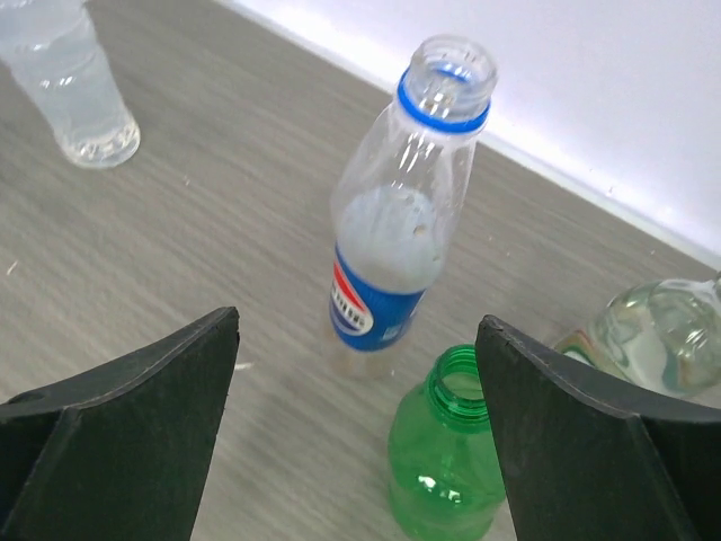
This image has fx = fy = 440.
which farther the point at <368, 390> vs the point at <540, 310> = the point at <540, 310>
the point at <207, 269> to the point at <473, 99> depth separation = 21.0 cm
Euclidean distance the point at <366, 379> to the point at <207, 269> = 14.9 cm
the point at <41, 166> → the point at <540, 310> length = 44.0 cm
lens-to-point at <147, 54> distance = 46.5 cm
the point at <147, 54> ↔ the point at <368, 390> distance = 42.1 cm
